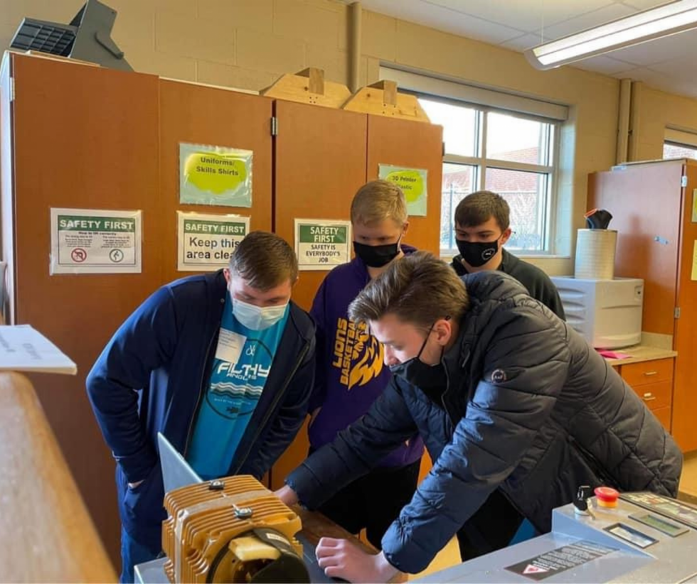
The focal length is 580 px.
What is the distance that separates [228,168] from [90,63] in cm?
53

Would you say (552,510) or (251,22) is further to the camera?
(251,22)

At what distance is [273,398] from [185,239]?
751 millimetres

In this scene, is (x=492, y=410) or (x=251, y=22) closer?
(x=492, y=410)

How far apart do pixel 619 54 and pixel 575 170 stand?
81 centimetres

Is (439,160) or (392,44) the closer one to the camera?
(439,160)

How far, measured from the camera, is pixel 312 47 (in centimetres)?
308

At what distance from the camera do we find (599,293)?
368 centimetres

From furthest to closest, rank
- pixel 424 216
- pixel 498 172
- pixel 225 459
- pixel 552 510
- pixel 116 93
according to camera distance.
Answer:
pixel 498 172 > pixel 424 216 > pixel 116 93 > pixel 225 459 > pixel 552 510

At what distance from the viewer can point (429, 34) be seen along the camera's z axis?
3488 millimetres

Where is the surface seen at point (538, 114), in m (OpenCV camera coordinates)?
(1.35, -1.26, 4.11)

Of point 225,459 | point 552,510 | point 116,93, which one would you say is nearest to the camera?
point 552,510

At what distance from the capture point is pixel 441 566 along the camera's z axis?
2.55 metres

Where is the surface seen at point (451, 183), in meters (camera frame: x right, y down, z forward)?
(0.69, -0.73, 3.88)

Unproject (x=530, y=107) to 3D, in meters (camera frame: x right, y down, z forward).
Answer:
(1.28, -1.30, 4.07)

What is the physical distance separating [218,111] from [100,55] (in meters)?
0.41

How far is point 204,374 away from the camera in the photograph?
4.79 ft

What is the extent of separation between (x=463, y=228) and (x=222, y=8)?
1678 mm

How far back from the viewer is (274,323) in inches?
59.7

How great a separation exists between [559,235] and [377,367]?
10.1 feet

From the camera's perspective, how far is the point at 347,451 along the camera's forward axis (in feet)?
4.46

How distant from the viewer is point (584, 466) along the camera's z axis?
1148 mm

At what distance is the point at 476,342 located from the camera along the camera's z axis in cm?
112
